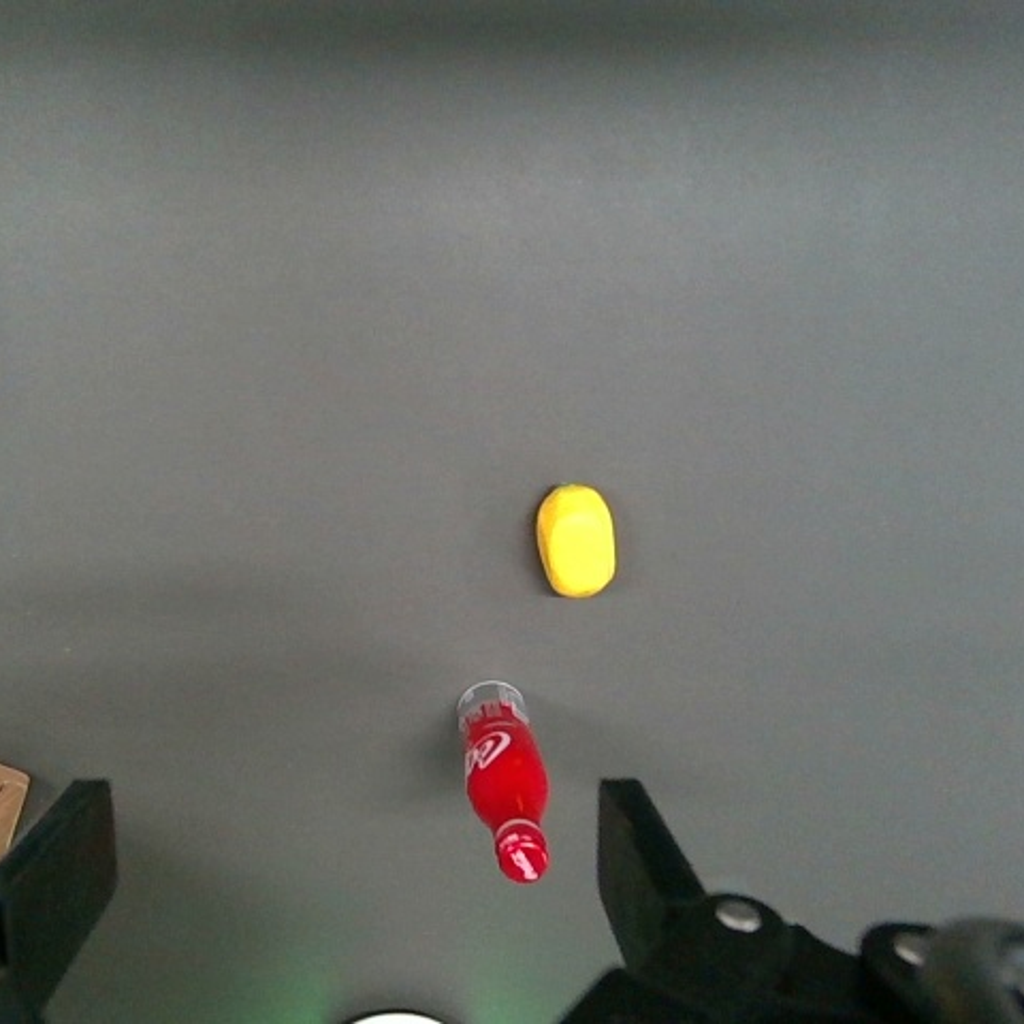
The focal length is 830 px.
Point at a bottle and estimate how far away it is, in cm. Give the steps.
Position in the image: (504, 769)
Opposite edges: (469, 792), (545, 772)
Size in the image = sqrt((545 - 469)**2 + (792 - 772)**2) = 79 px
Real size ~ 4.9 cm
Distance = focal length * real size / size in the image = 830 * 4.9 / 79 = 51.5 cm
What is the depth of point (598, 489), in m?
0.59
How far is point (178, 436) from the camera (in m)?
0.58
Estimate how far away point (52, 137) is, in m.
0.54
